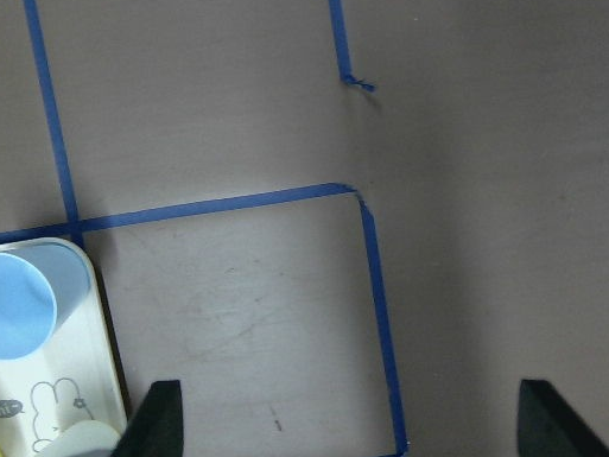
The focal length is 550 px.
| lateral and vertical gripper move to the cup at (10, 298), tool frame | Left 0.253 m and down 0.056 m |
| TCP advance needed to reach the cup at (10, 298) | 0.267 m |
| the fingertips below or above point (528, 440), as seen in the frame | Above |
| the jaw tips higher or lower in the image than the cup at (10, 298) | Lower |
